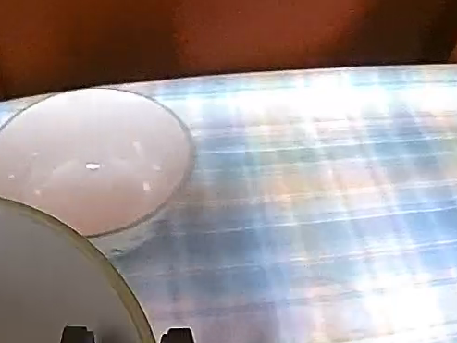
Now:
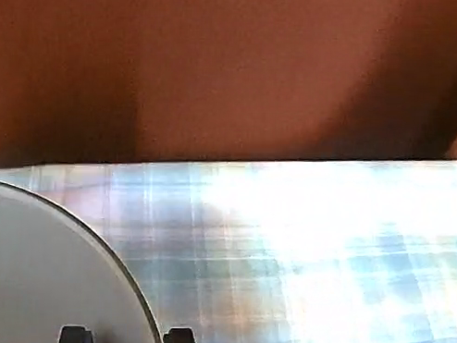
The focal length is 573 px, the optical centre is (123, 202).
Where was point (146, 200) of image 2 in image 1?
[189, 108]
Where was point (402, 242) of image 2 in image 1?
[420, 132]
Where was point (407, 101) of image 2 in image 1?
[410, 10]
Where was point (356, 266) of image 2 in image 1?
[382, 152]
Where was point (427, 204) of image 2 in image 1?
[438, 100]
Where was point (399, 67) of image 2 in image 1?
out of view
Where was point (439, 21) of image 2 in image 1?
out of view
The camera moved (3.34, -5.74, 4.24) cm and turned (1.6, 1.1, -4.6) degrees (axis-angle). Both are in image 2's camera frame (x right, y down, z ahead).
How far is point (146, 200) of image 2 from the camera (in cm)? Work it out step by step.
Match in image 1: (189, 108)
Lens distortion: small
Corrected for the turn = (189, 108) rotated by (-1.6, -1.1, 4.6) degrees = (184, 130)
Parallax in y = 130 - 200 = -70 px
Pixels from centre = 130 - 202 = -72 px
Depth = (focal length * move down - pixels from centre * move ahead) / parallax = (573 * (-5.74) - (-72) * 4.24) / (-70) = (-3289.02 - (-305.28)) / (-70) = -2983.74 / (-70) = 42.6 cm
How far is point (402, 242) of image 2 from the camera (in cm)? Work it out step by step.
Match in image 1: (420, 132)
Lens distortion: too large to triangulate
Estimated depth: about 39.2 cm
